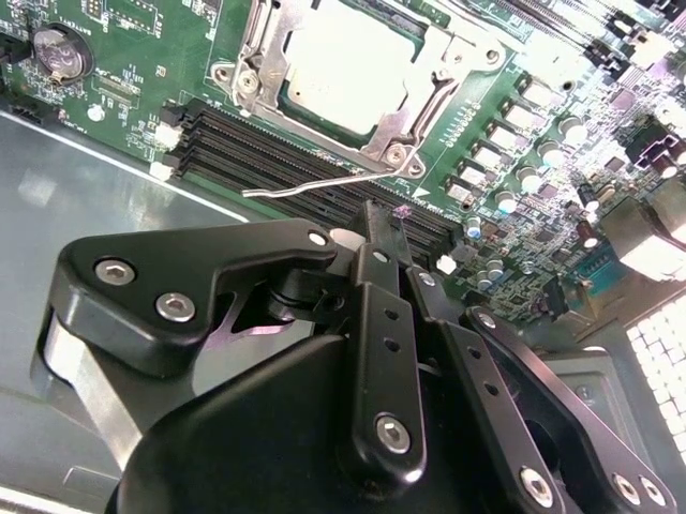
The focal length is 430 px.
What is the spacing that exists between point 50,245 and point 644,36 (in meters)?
0.226

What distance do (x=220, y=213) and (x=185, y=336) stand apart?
0.159m

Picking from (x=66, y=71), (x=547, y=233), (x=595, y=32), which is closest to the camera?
(x=595, y=32)

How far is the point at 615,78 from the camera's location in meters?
0.141

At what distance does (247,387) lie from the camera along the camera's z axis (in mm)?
68

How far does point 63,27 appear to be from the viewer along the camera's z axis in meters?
0.174

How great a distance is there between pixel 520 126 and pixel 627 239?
6.8cm

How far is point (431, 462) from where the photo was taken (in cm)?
7.1

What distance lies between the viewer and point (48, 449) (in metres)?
0.125

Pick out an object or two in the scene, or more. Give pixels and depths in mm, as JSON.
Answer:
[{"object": "cpu cover", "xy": [265, 66], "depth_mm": 167}]

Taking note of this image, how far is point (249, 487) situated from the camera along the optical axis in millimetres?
54

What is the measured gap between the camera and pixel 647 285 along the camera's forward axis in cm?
19.0

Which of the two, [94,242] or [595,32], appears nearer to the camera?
[94,242]

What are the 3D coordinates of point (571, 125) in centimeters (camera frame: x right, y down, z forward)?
(9.1, -5.1, 16.5)

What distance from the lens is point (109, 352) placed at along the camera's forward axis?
6.9 cm

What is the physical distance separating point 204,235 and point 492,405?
0.068 metres

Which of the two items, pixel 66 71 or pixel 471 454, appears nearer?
pixel 471 454

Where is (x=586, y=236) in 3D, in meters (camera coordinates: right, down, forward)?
(0.114, -0.009, 0.196)
